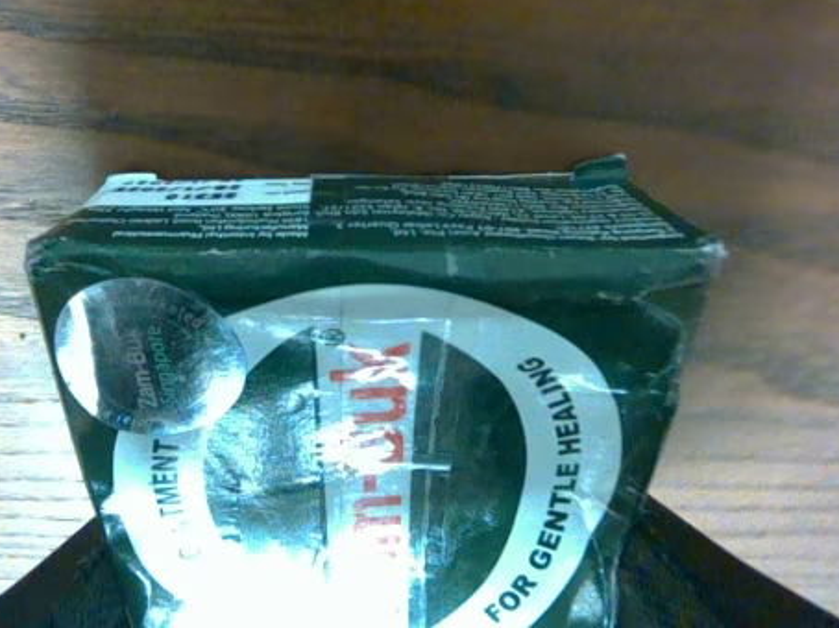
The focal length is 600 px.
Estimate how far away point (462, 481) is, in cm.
7.0
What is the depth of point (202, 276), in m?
0.061
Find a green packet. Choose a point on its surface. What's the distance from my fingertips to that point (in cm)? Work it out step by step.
Where the fingertips would meet: pixel (348, 512), depth: about 9.5 cm
Green packet: pixel (368, 351), depth: about 6.4 cm
Ahead = object depth - fingertip depth = 6.4 - 9.5 = -3.1 cm
Right of the fingertips: about 0.2 cm
Down from the fingertips: about -2.9 cm
Total distance = sqrt(ahead^2 + right^2 + down^2) = sqrt((-3.1)^2 + 0.2^2 + (-2.9)^2) = 4.2 cm
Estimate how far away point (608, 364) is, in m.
0.064
